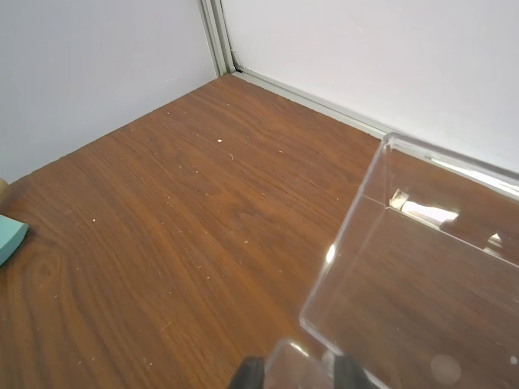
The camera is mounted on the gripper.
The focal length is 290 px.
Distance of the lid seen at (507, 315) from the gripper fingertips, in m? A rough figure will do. Approximately 0.23 meters
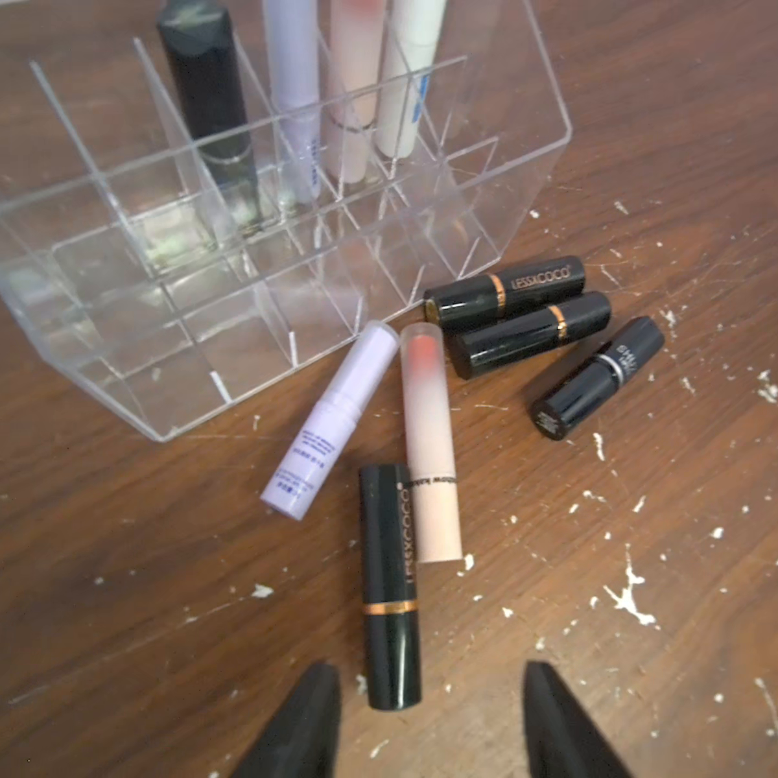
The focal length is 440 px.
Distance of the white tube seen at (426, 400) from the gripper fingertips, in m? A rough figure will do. Approximately 0.10 meters
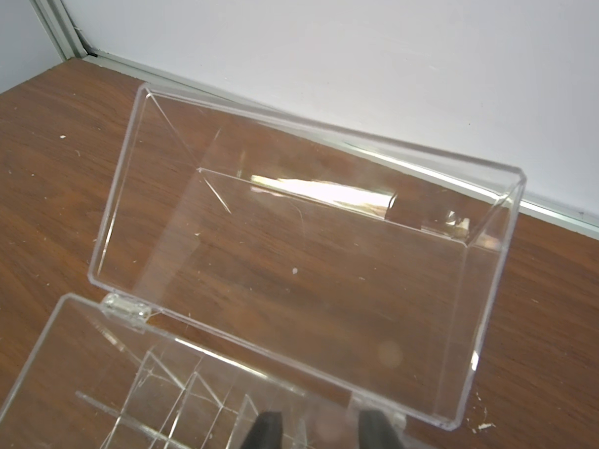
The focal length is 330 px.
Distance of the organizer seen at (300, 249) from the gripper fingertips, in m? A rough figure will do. Approximately 0.22 meters
